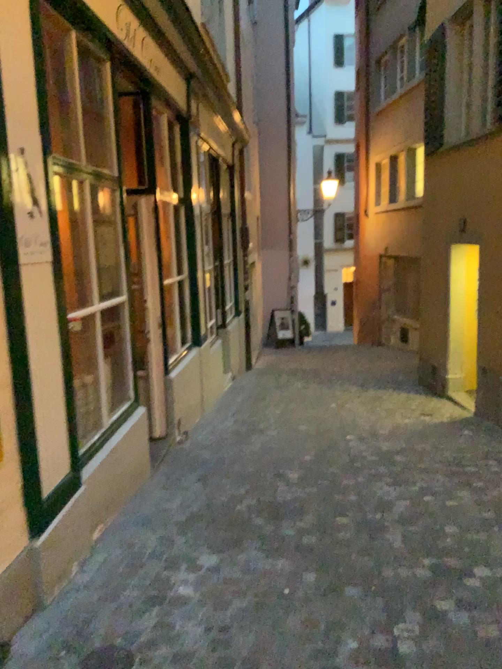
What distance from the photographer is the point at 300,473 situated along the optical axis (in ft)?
13.7

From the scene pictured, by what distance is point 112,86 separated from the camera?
3.72 metres

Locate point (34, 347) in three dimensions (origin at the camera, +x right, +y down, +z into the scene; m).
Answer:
(-0.89, 0.08, 2.30)

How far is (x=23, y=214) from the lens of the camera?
2.17 meters

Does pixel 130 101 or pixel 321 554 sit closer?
pixel 321 554

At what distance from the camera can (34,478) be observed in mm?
2262

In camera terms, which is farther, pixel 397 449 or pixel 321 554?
pixel 397 449

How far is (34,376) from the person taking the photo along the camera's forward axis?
90.3 inches

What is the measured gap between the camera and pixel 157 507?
3.46 metres

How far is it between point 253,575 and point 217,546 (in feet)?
1.16

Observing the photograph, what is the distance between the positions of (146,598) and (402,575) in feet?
3.95

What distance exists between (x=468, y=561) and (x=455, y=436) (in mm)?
2332

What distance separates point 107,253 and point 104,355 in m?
0.67

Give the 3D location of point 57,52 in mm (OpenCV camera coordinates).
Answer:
(-867, -1240, 2514)

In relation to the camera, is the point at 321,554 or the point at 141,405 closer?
the point at 321,554

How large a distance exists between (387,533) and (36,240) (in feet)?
7.85

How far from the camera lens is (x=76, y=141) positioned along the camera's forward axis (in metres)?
2.68

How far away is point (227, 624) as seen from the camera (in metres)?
2.23

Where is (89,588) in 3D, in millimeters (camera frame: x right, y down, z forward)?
(-709, 1150, 2457)

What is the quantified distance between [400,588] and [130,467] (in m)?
1.89

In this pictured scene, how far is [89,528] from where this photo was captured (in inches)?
112
